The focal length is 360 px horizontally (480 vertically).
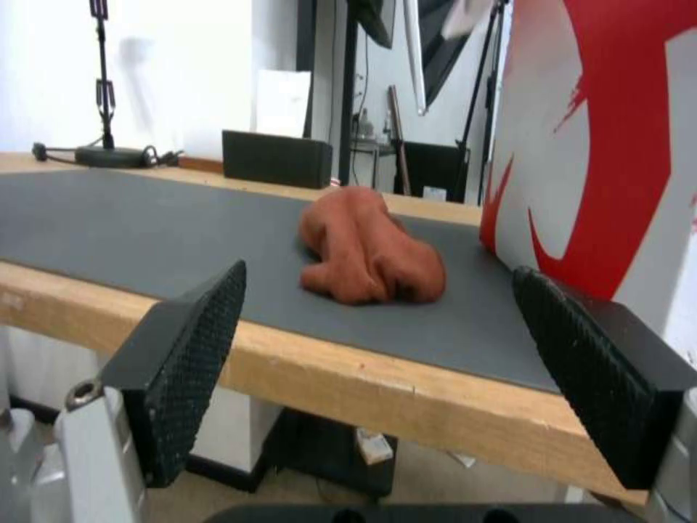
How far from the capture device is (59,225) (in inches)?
13.97

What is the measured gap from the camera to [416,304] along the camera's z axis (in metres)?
0.263

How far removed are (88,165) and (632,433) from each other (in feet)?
3.075

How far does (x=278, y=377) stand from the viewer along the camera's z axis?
0.632 feet

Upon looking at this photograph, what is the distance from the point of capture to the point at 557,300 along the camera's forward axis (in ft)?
0.346

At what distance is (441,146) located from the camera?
261.6cm

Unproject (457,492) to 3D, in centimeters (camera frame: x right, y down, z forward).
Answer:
(35.4, 55.5, 113.9)

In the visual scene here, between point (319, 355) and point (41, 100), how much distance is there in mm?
1268

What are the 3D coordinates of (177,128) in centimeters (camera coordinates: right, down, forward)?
(-45.3, -26.7, 93.8)

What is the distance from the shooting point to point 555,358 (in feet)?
0.352

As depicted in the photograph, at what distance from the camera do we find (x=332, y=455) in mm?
1152

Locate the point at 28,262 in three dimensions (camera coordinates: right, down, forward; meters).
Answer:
(-0.239, 0.000, 0.265)

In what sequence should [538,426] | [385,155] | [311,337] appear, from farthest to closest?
[385,155], [311,337], [538,426]

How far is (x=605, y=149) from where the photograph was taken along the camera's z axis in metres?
0.209

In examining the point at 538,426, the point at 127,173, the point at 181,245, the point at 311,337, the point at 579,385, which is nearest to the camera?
the point at 579,385

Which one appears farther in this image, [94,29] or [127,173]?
[94,29]

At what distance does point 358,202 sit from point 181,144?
0.797 meters

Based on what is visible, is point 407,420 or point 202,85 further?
point 202,85

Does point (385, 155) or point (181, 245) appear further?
point (385, 155)

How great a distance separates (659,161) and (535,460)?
0.415 ft

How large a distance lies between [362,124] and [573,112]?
1725 mm

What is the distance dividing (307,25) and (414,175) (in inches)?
73.48

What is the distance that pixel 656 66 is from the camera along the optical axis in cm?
17.7
